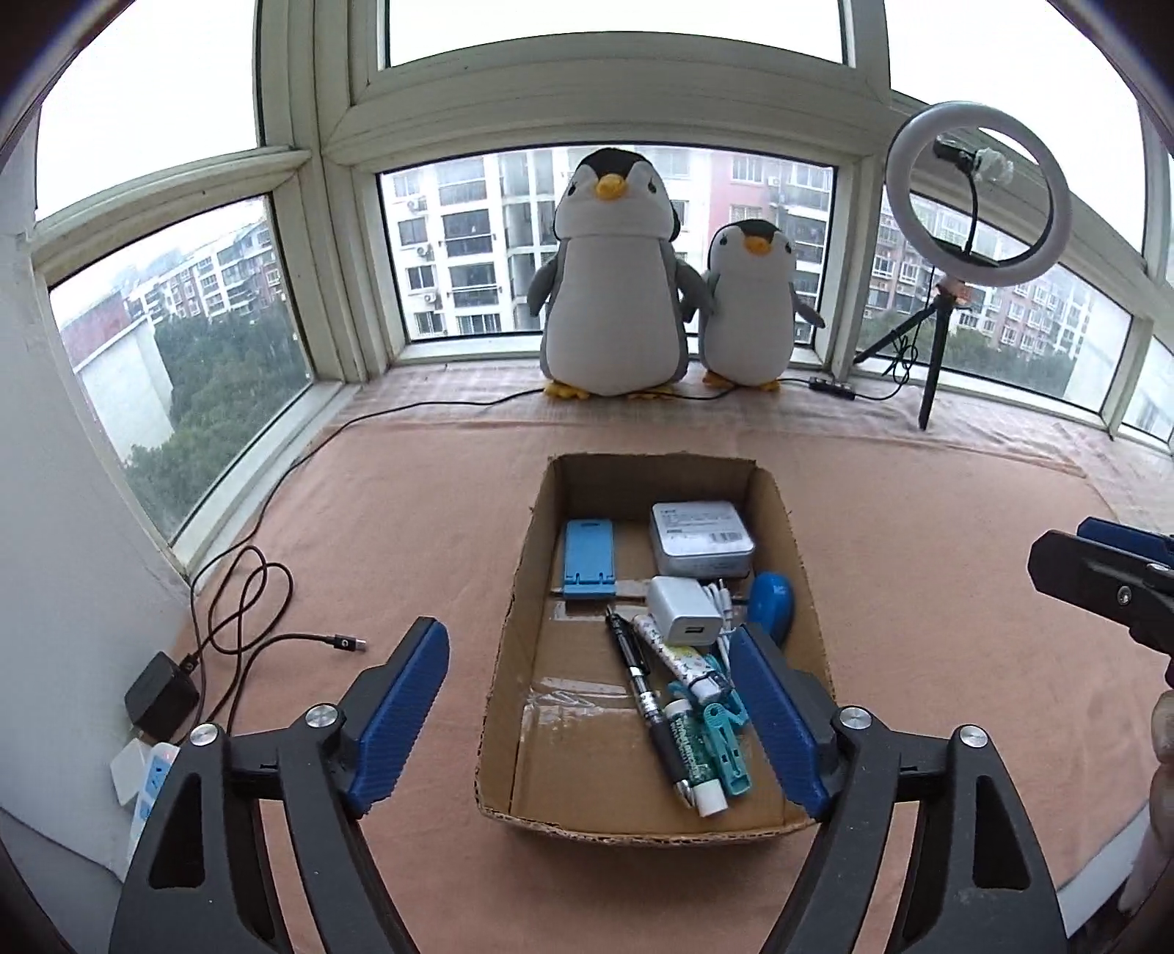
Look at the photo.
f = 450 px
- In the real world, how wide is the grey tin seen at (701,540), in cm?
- 7.2 cm
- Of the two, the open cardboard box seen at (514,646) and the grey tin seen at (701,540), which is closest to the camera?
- the open cardboard box
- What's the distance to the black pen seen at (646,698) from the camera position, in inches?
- 9.7 in
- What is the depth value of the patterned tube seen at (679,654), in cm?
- 25.7 cm
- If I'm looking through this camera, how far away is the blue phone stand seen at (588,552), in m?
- 0.343 m
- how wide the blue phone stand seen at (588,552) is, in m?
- 0.039 m
